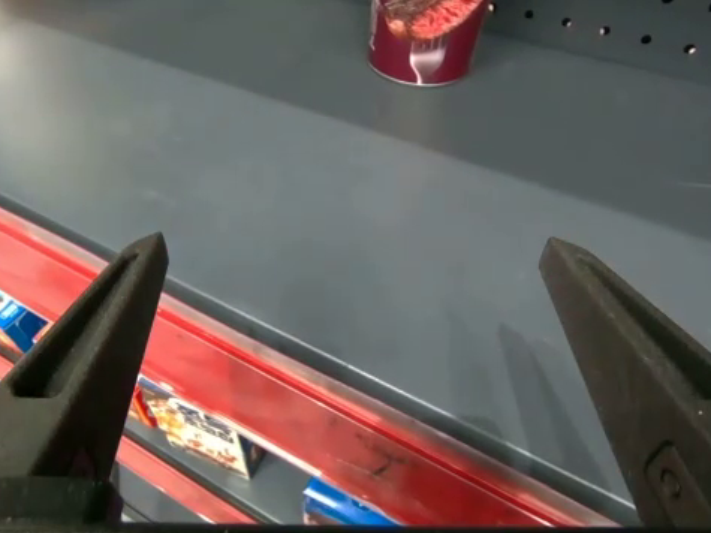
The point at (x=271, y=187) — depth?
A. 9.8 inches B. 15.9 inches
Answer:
A
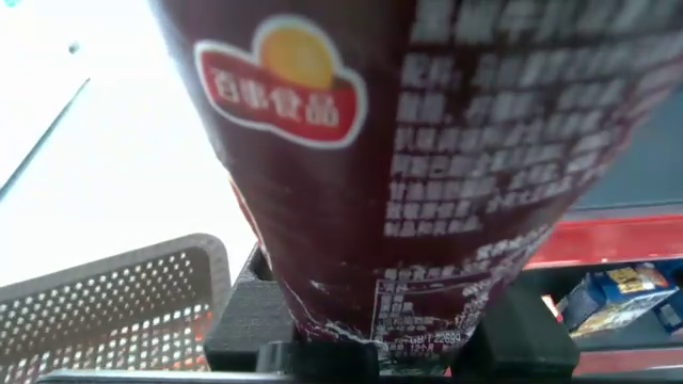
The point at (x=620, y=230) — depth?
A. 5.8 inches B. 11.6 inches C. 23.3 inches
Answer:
B
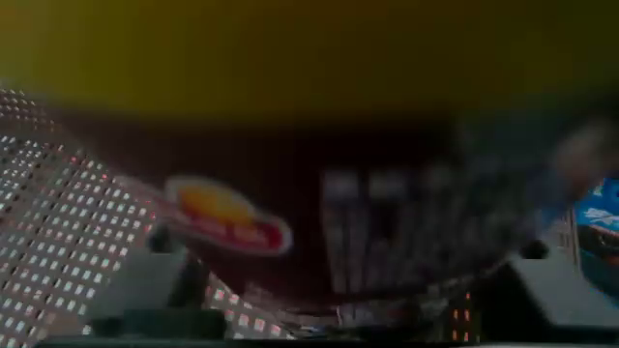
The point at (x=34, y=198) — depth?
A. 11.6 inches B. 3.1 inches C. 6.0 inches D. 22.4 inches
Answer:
A
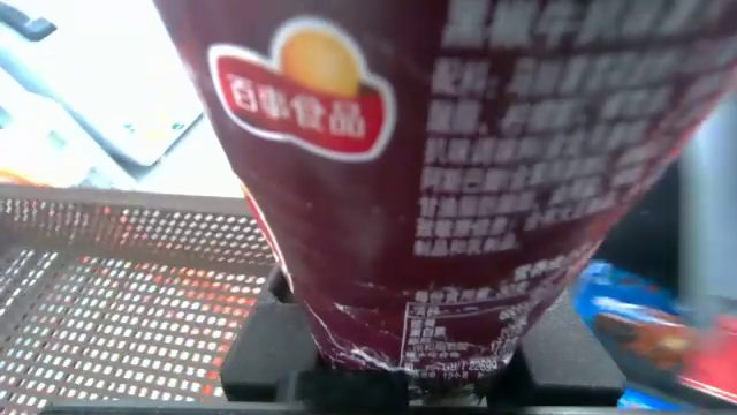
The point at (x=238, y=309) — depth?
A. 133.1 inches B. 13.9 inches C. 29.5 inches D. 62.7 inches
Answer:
B
